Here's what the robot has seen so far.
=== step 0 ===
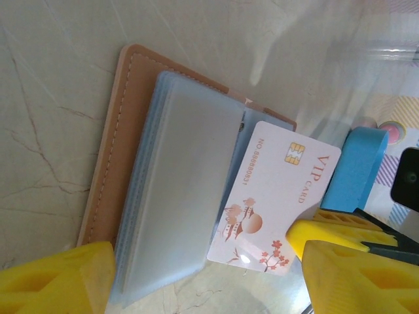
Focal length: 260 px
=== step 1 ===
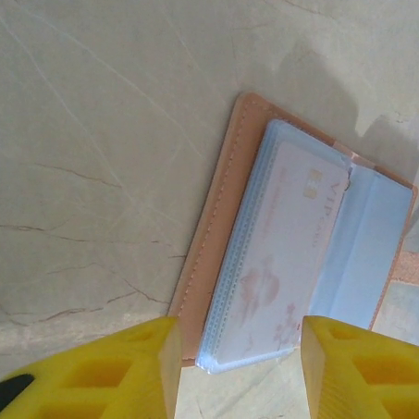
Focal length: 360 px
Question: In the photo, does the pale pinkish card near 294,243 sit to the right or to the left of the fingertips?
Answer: right

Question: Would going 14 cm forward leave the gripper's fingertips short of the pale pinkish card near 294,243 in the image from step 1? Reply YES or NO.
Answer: NO

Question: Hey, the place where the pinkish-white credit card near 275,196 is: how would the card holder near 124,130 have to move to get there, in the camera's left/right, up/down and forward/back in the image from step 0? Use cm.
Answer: right by 7.1 cm; down by 3.2 cm; forward by 5.0 cm

